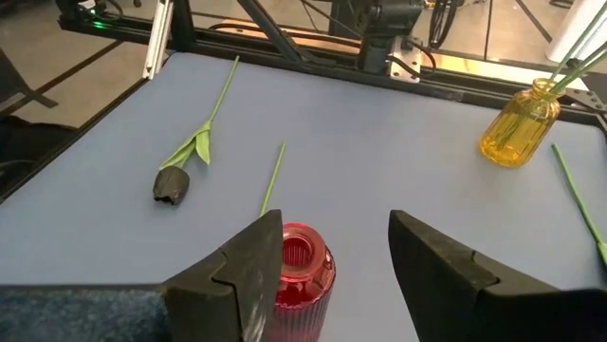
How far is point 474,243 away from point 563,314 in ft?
1.078

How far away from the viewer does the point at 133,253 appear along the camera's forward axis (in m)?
0.301

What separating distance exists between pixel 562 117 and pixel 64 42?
3.091m

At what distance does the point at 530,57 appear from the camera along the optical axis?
2.621m

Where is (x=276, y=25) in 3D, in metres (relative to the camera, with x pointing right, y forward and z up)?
(-0.054, 0.529, 0.256)

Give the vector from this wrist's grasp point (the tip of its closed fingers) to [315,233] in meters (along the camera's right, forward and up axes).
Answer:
(-0.006, 0.068, -0.016)

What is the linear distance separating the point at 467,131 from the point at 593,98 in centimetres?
25.6

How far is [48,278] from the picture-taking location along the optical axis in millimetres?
279

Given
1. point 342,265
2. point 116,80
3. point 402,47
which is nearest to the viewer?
point 342,265

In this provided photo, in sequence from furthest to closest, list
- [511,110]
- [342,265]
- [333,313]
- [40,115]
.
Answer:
[40,115] > [511,110] > [342,265] > [333,313]

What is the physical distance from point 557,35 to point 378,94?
124.60 inches

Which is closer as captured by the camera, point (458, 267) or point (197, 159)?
point (458, 267)

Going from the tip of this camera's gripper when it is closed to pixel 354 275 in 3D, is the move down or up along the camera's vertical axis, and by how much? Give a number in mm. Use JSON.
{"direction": "down", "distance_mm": 80}

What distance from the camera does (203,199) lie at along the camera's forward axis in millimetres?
351

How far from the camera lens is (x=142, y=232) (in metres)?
0.317

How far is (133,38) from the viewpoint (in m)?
0.614

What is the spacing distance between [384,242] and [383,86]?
310mm

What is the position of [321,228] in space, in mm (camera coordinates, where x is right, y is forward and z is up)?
(15, 333, -60)

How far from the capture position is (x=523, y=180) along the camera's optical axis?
15.71 inches

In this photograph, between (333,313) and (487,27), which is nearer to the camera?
(333,313)

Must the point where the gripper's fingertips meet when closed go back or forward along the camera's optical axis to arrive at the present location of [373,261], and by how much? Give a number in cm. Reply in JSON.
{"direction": "forward", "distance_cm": 19.9}

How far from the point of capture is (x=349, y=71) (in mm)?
537

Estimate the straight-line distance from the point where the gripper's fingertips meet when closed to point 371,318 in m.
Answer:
0.201

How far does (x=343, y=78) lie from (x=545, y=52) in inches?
122.39

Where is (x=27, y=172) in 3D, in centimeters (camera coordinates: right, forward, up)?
(-33.1, 35.8, 0.1)

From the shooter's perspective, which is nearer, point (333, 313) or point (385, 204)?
point (333, 313)

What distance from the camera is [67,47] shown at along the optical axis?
7.504 ft
